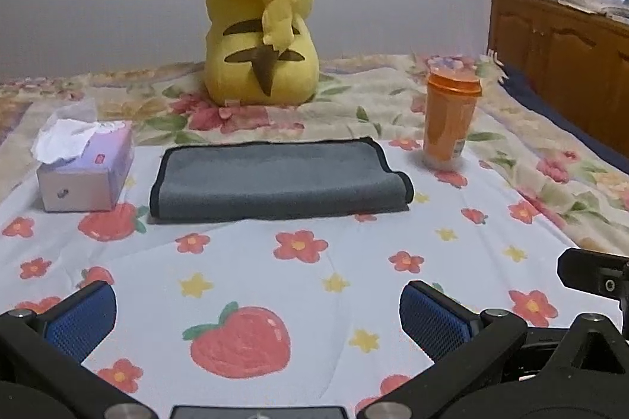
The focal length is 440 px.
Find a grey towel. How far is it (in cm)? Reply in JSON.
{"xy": [278, 179], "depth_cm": 52.3}
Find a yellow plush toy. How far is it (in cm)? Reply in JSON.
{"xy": [263, 10], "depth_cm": 76.7}
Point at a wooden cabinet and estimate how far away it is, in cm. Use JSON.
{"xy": [613, 81], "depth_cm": 111.5}
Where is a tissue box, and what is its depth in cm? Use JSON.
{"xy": [85, 167], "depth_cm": 46.1}
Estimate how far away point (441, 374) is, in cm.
7.0
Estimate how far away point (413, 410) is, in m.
0.061
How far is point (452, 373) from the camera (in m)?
0.070
